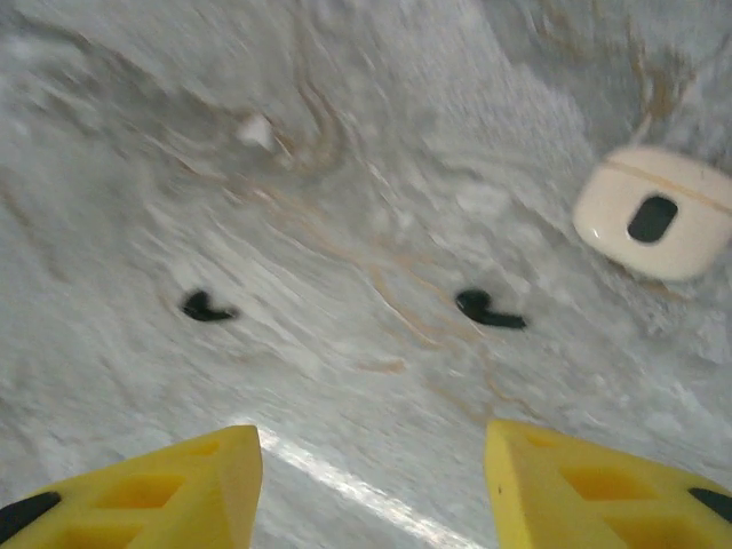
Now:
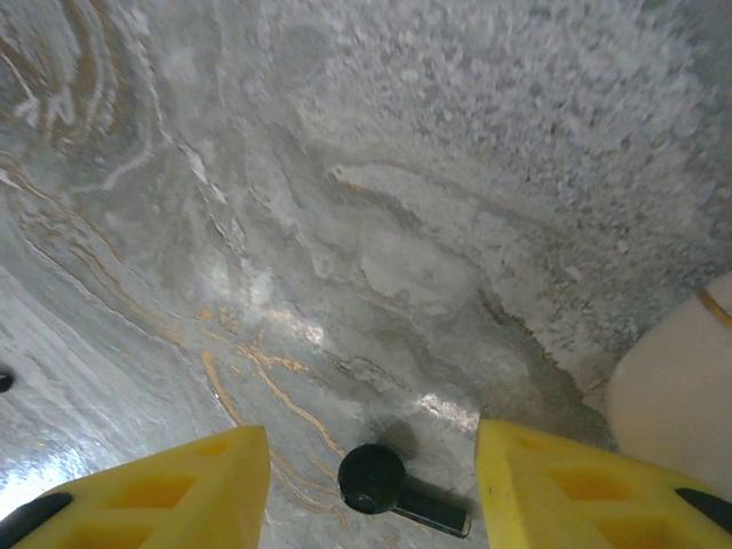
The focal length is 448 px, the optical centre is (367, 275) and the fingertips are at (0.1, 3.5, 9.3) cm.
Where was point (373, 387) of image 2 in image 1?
[466, 260]
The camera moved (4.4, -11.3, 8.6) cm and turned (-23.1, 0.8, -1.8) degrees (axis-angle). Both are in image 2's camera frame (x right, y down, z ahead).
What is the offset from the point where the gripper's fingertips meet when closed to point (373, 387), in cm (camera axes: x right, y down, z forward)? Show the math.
Same point in image 1: (466, 260)
Lens distortion: small
Without the rotation = (466, 260) rotated by (23.1, -0.8, 1.8) degrees = (473, 70)
Parallax in y = 70 - 387 = -317 px
Pixels from centre = 70 - 275 = -205 px
Depth = (focal length × move down - pixels from centre × move ahead) / parallax = (448 × (-11.3) - (-205) × 8.6) / (-317) = (-5062.4 - (-1763)) / (-317) = -3299.4 / (-317) = 10.4 cm
Right of the camera = (x - centre x) × depth / focal length = (373 - 367) × 10.4 / 448 = 0.1 cm
Down from the camera = (y - centre y) × depth / focal length = (387 - 275) × 10.4 / 448 = 2.6 cm
From the fingertips = (right, down, depth) - fingertips = (0.1, 2.6, 10.4) - (0.1, 3.5, 9.3) = (0.0, -0.9, 1.1) cm
Between the fingers? maybe
